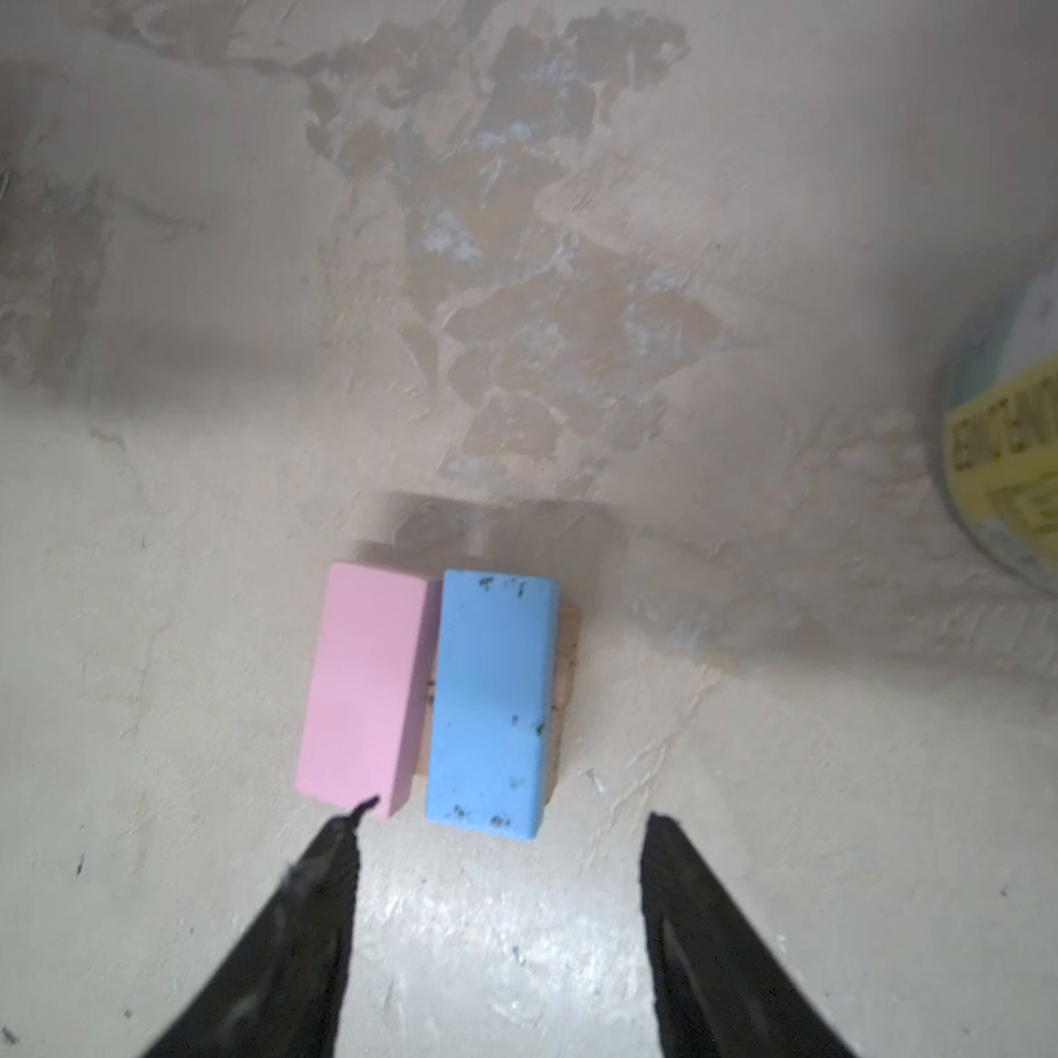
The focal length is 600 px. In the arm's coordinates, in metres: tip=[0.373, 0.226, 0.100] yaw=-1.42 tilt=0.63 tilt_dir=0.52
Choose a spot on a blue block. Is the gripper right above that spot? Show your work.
Blue block: pixel (494, 702)
Going straight down, the gripper lands at: (558, 758)
Error right in the image ≈ -0.015 m
Error up in the image ≈ 0.014 m
Image right, in the arm's axes = (cos(yaw), sin(yaw)) = (cos(-1.42), sin(-1.42)) = (0.150, -0.989)
Image up, in the arm's axes = (-sin(yaw), cos(yaw)) = (0.989, 0.150)
Move = error right × image right + error up × image up = -0.015 × (0.150, -0.989) + 0.014 × (0.989, 0.150) = (0.012, 0.017) m
Target = tip + move = (0.373, 0.226) + (0.012, 0.017) = (0.385, 0.243) m
Length of the move = √(0.012² + 0.017²) = 0.021 m
Lined up (within 0.02 m)? 0.021 ≥ 0.02, so no
